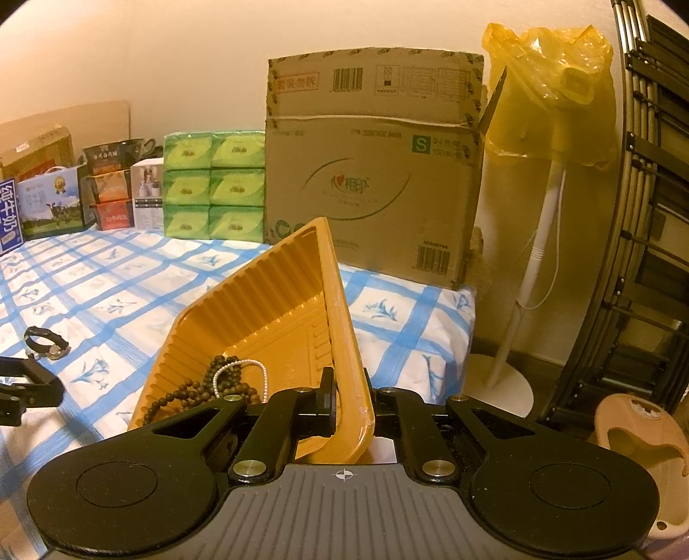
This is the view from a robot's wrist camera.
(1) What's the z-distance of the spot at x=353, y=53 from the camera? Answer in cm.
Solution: 42.0 cm
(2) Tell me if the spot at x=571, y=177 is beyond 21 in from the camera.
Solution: yes
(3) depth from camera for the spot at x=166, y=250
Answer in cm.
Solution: 61.9 cm
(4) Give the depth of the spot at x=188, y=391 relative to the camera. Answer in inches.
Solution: 9.4 in
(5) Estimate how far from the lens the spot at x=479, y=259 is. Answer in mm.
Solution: 671 mm
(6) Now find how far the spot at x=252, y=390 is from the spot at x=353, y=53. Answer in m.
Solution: 0.516 m
